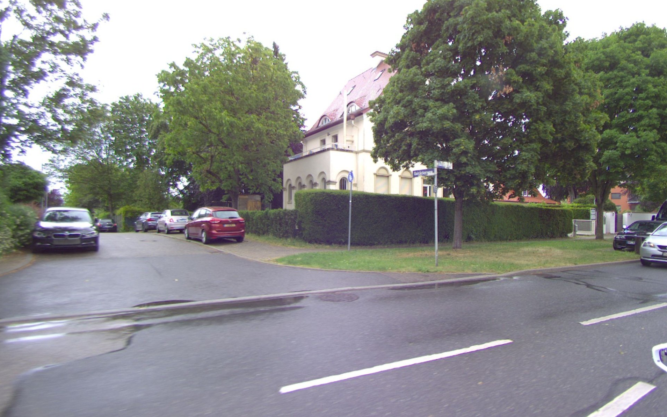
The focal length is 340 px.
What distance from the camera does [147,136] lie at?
3811 centimetres

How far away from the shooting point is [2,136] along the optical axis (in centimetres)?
1016

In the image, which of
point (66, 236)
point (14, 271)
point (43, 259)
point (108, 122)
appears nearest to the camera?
point (14, 271)

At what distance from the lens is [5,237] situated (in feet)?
33.8

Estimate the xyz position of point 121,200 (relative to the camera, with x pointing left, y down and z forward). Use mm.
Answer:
(24948, -890, 40644)

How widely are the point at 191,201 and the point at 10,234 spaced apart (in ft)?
122

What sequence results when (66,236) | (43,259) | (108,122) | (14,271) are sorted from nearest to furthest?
(14,271) → (43,259) → (66,236) → (108,122)

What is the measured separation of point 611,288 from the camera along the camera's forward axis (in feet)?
24.1

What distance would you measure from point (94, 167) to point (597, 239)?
47688 mm

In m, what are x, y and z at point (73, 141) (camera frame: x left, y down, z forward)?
(9.24, -2.31, 12.34)

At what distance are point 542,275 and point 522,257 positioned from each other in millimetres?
2876

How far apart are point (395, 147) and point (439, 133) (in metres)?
1.71

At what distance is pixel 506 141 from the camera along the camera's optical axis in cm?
1094

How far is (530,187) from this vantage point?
487 inches

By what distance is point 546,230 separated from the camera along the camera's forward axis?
25.0m

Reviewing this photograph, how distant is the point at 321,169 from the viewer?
1006 inches

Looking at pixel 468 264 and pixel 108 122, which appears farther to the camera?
pixel 108 122

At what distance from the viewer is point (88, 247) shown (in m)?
11.5

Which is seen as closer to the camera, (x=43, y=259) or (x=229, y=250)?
(x=43, y=259)

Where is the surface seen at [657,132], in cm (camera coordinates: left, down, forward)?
(-1947, -435, 2053)

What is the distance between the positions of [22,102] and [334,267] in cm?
1157

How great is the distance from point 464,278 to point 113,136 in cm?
4400

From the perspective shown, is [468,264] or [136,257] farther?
[136,257]
